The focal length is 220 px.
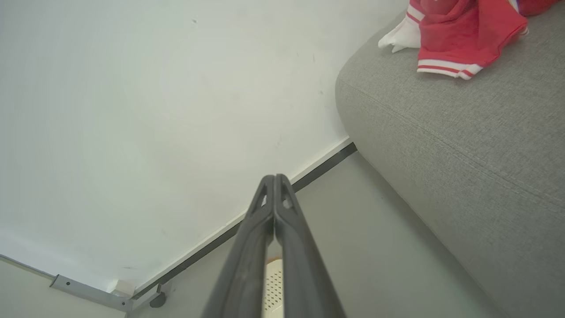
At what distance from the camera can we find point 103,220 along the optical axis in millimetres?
705

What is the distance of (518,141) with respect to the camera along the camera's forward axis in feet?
0.552

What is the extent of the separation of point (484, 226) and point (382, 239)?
1.078ft

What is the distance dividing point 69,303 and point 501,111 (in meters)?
1.149

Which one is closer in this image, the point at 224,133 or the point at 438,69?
the point at 438,69

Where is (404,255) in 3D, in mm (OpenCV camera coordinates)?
(260, 172, 459)

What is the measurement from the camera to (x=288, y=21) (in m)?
0.495

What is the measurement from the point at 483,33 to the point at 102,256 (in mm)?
1133

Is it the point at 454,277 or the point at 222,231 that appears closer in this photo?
the point at 454,277

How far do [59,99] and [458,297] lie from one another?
0.943 meters

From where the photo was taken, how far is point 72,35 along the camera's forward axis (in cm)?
43.8

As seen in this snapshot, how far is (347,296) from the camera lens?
48.1cm

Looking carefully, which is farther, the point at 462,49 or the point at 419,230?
the point at 419,230

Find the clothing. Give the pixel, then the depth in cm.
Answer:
(459,30), 21.9 cm

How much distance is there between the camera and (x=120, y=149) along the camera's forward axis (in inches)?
23.27

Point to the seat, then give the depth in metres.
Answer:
(464, 133), 0.210 metres

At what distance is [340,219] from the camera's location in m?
0.612

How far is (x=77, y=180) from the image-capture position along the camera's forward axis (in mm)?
616

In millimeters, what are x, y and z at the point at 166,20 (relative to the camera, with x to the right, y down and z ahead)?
(-250, -335, 457)
